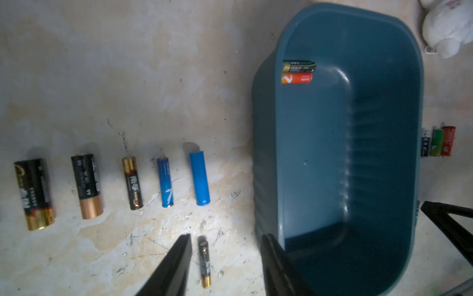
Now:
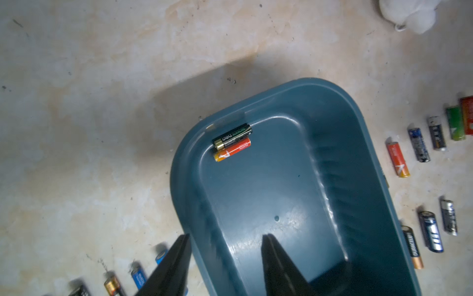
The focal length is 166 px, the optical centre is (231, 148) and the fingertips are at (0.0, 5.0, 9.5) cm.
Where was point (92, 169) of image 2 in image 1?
[148, 25]
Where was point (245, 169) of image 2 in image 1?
[296, 104]
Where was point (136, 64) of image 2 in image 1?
out of view
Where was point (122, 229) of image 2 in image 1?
[159, 108]
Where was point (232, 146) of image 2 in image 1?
[297, 73]
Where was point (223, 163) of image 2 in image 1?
[284, 88]
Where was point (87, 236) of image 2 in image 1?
[115, 98]
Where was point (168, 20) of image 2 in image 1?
out of view
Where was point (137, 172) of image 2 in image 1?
[196, 55]
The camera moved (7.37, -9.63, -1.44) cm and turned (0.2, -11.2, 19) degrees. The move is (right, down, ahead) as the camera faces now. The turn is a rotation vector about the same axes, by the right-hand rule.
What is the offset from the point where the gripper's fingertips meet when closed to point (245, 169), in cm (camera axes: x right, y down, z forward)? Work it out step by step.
In image 1: (296, 104)
Lens distortion: small
Corrected for the turn = (296, 104) rotated by (-0.2, 11.2, -19) degrees = (316, 74)
Shift in y = 74 − 169 = -95 px
Pixels from centre = 74 − 148 = -74 px
Depth = (focal length × move down − pixels from centre × move ahead) / shift = (166 × (-9.63) − (-74) × (-1.44)) / (-95) = (-1598.58 − 106.56) / (-95) = -1705.14 / (-95) = 17.9 cm
Right of the camera ≈ 1.6 cm
Down from the camera ≈ 2.1 cm
Offset = (right, down, depth) − fingertips = (1.6, 2.1, 17.9) − (0.0, 5.0, 9.5) = (1.6, -2.9, 8.4) cm
Is that point where the fingertips would close? no
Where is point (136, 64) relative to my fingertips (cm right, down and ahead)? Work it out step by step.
In image 1: out of view, so can't triangulate
Estimated depth ≈ 17.7 cm
Right of the camera ≈ -10.2 cm
Down from the camera ≈ -8.4 cm
Offset = (right, down, depth) − fingertips = (-10.2, -8.4, 17.7) − (0.0, 5.0, 9.5) = (-10.2, -13.4, 8.2) cm
Is that point where the fingertips would close? no
